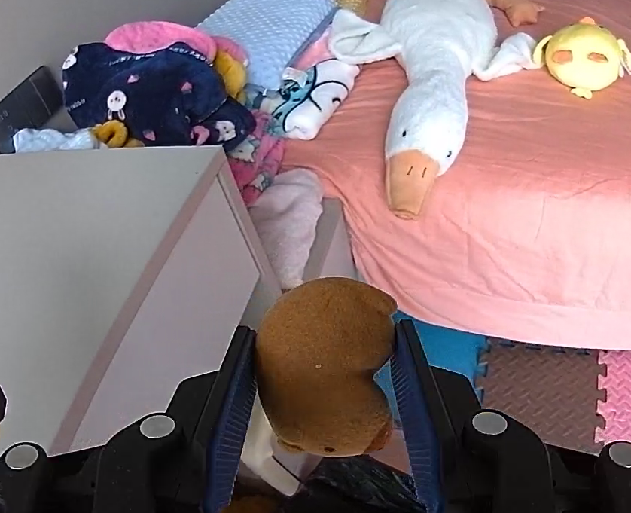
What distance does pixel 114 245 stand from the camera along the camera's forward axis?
1.189ft

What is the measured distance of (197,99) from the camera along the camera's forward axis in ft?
2.057

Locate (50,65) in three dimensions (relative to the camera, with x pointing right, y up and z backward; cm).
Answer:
(-49.2, 34.2, -70.0)

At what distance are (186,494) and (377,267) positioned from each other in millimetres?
845

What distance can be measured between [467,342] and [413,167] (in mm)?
512

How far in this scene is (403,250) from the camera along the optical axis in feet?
2.770

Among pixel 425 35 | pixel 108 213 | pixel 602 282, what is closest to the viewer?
pixel 108 213

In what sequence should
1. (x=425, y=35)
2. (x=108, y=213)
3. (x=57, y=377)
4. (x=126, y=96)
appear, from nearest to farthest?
(x=57, y=377) < (x=108, y=213) < (x=126, y=96) < (x=425, y=35)

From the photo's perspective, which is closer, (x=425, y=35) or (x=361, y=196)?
(x=361, y=196)

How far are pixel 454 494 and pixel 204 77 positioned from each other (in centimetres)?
66.8

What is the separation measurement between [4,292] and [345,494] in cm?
63.1

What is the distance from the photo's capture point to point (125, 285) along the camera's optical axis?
0.330 m

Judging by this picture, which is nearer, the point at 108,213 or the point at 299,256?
the point at 108,213

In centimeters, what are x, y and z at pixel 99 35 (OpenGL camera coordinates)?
(-44.8, 44.4, -79.5)

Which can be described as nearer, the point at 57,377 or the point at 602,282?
the point at 57,377

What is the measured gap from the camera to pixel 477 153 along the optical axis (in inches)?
29.60

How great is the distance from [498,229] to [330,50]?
528 mm

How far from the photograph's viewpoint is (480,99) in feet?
2.792

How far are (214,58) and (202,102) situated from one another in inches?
5.29

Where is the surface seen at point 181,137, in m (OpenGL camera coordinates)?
(-0.194, 0.169, -0.631)

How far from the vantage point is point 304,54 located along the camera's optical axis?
0.922 m

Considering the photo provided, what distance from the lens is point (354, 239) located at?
2.828 ft

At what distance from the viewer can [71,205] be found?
1.363 ft
